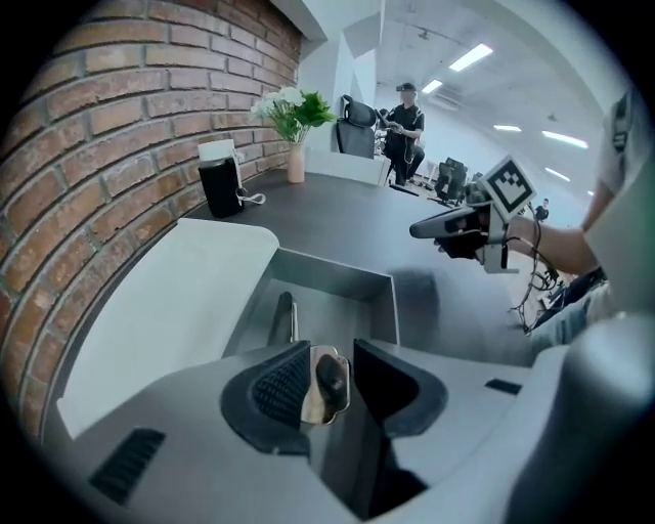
- I want to know how far point (287, 131) is from the camera.
- about 0.348 m
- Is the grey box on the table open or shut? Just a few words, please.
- It is open.
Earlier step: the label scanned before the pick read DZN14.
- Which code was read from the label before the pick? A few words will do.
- Label code DZN14
- How much is the distance from the open grey box @ (337, 275) to point (329, 236)?
- about 0.134 m
- Compute the depth of the open grey box @ (337, 275) in camera coordinates.
- about 0.167 m
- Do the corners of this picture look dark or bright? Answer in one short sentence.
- The corners of the picture are dark.
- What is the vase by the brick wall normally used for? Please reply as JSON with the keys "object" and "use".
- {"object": "vase", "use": "holding flowers"}
- Report the depth difference of point (351, 236) with respect to point (261, 233).
- about 0.146 m
